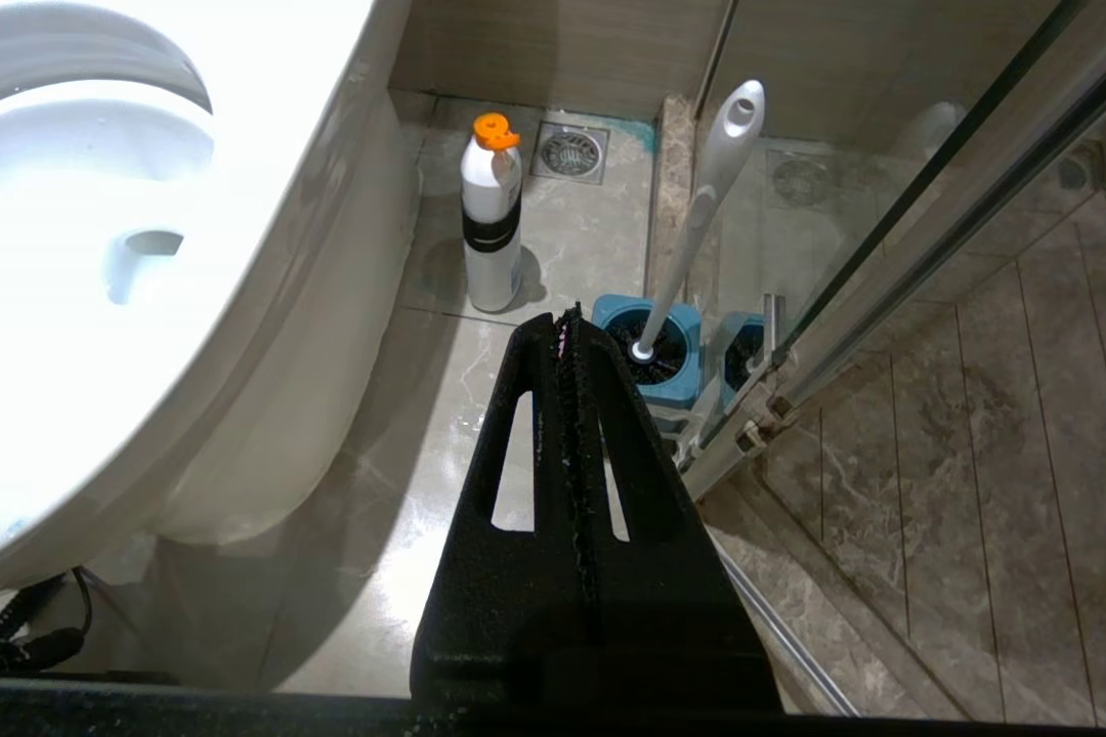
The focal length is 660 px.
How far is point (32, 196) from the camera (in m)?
0.53
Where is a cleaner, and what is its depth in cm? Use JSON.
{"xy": [493, 160], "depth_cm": 57.9}
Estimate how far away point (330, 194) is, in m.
0.43
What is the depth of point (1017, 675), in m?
0.60
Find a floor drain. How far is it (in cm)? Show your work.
Location: (569, 149)
Endpoints: (536, 148), (603, 157)
Size in the image = √((603 − 536)² + (157 − 148)²) = 68 px
Real size ≈ 9.3 cm
Distance = focal length × real size ÷ size in the image = 660 × 9.3 ÷ 68 = 90.3 cm
